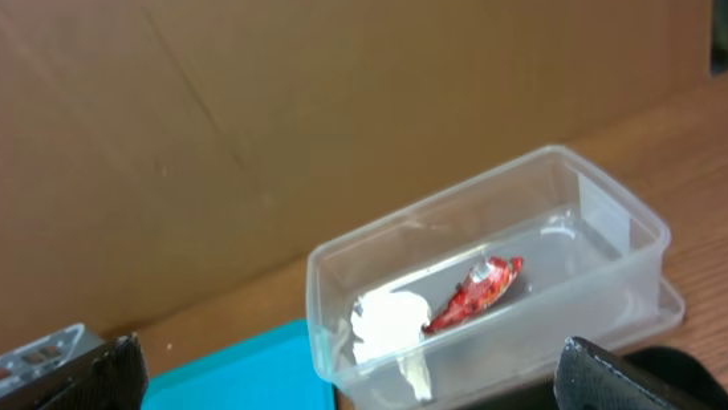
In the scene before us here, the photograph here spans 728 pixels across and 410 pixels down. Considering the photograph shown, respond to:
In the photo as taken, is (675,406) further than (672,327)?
No

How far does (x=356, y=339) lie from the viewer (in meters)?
0.491

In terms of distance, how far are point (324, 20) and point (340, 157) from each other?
18.5 cm

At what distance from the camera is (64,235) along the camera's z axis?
61.5 centimetres

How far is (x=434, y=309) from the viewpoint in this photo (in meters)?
0.495

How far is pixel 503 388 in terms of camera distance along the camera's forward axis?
0.396m

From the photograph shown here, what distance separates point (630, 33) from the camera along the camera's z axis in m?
0.586

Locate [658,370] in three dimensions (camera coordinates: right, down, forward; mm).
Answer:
(230, 130, 343)

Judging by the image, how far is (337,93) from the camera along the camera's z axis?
0.568 m

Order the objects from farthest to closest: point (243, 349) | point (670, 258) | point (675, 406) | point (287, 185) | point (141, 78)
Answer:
point (287, 185)
point (243, 349)
point (141, 78)
point (670, 258)
point (675, 406)

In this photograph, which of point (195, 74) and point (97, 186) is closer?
point (195, 74)

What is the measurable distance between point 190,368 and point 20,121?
15.13 inches

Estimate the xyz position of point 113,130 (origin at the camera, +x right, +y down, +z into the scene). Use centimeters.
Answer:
(-32.7, -9.7, 54.6)

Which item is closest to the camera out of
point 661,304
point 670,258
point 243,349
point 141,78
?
point 661,304

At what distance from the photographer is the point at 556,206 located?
527 millimetres

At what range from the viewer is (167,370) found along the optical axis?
0.614 m

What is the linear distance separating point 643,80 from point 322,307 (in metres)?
0.557

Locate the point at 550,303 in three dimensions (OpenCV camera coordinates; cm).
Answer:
(15.0, 7.9, 35.2)

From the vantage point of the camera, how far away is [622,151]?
583 mm

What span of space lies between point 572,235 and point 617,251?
0.069 metres

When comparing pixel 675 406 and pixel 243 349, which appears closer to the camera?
pixel 675 406

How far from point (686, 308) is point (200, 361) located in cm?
55.0

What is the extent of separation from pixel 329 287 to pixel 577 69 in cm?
45.1
